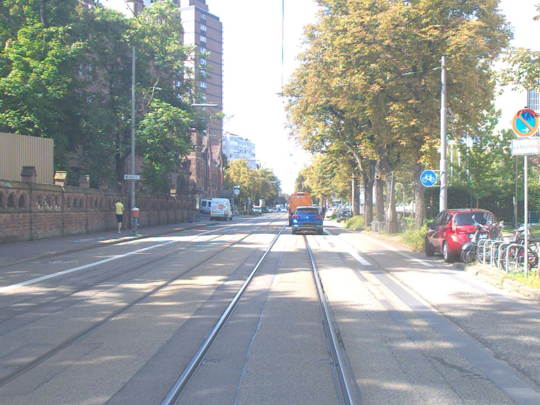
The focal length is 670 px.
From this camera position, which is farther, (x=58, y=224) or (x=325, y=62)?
(x=58, y=224)

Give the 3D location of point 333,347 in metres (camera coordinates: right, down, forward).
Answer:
(0.69, 1.50, 7.21)

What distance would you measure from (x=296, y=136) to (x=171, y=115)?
1061 cm

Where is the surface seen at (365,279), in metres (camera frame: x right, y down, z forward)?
(1.99, 1.54, 13.82)

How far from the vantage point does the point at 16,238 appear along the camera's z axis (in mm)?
25773

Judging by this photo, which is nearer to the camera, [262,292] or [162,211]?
[262,292]

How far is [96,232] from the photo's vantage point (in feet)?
117

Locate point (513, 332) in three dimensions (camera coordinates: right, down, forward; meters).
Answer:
(3.03, 1.55, 8.10)

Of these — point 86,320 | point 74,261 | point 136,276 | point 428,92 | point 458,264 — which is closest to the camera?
point 86,320

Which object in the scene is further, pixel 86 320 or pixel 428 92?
pixel 428 92

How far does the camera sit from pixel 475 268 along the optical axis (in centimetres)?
1607

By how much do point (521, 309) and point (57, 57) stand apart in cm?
2997

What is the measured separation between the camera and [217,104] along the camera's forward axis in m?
42.1

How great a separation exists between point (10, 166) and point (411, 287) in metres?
24.2

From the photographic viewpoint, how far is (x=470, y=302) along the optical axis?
35.1ft

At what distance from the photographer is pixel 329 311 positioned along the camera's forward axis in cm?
974

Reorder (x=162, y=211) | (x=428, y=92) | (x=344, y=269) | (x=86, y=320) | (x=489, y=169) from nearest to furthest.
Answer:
(x=86, y=320)
(x=344, y=269)
(x=428, y=92)
(x=489, y=169)
(x=162, y=211)

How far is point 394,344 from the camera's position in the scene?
7.30m

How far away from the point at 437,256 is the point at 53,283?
11948 millimetres

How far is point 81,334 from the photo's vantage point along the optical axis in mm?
8341

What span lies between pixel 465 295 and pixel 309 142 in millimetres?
41749

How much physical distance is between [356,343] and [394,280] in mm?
6692

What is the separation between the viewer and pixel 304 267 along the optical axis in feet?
54.8
